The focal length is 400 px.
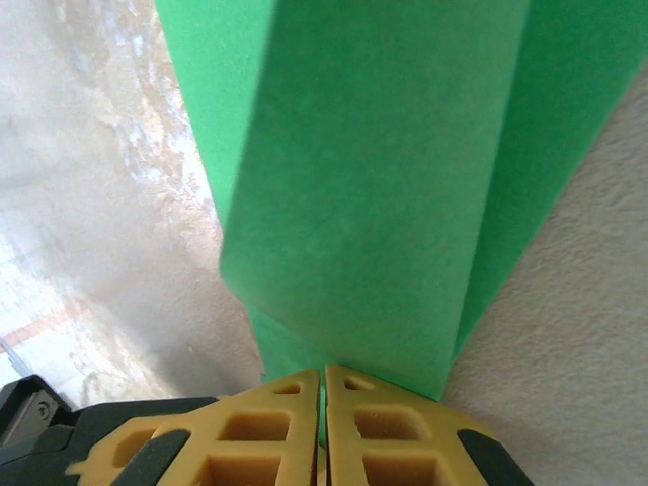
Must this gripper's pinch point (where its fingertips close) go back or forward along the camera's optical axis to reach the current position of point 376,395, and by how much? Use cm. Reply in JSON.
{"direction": "back", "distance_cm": 1.8}

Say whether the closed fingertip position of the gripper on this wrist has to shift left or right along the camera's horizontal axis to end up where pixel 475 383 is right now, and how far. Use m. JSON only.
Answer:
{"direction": "right", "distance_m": 0.027}

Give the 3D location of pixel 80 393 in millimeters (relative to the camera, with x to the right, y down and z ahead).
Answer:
(-206, 131, 338)

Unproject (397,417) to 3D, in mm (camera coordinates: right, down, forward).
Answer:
(14, 32, 72)

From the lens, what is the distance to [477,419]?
0.242 ft

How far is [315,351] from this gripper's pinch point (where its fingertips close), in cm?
0.8

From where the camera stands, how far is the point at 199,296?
0.403 feet

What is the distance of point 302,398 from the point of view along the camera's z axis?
0.075m

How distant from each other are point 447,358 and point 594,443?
2.4cm

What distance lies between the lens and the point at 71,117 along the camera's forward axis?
5.03 inches

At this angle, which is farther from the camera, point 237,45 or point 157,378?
point 157,378

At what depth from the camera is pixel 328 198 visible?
7.5 cm

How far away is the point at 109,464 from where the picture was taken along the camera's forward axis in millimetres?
100

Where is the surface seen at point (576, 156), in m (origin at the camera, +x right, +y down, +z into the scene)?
(0.031, -0.010, 0.047)

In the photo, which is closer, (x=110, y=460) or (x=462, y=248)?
(x=462, y=248)

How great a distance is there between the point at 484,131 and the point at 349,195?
0.026m

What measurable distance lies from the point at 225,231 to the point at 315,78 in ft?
0.157

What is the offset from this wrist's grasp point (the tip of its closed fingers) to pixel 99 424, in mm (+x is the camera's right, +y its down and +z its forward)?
(-63, 18, 18)

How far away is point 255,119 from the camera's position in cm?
7.8

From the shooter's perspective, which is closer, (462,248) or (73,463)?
(462,248)

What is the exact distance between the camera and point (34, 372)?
479 mm

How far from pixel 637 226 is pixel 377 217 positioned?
36 mm

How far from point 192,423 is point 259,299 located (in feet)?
0.129

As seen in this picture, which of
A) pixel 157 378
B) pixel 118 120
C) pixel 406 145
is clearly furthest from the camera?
pixel 157 378

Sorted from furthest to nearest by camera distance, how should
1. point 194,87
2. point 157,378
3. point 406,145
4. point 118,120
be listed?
point 157,378 → point 118,120 → point 194,87 → point 406,145

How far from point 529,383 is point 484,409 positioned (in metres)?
0.012

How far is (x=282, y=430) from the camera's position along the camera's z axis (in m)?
0.072
